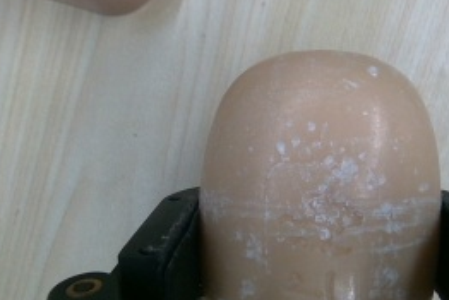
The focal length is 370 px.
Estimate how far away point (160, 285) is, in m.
0.067
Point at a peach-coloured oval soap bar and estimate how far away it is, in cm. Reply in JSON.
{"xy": [319, 184], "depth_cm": 7.2}
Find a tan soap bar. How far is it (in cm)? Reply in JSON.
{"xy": [125, 0], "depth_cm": 13.7}
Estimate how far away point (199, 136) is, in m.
0.146
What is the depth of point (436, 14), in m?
0.139
